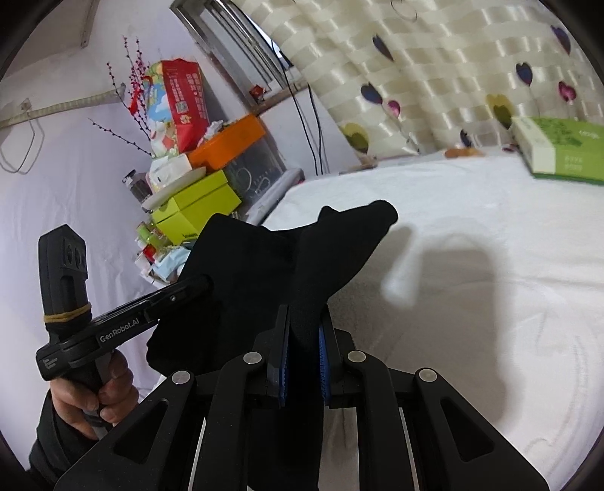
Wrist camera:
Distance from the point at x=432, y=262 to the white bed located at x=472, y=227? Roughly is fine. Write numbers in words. seven centimetres
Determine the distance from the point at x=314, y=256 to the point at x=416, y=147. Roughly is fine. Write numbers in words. thirty-eight centimetres
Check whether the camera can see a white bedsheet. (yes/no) yes
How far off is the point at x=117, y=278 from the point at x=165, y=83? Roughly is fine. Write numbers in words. eighty-six centimetres
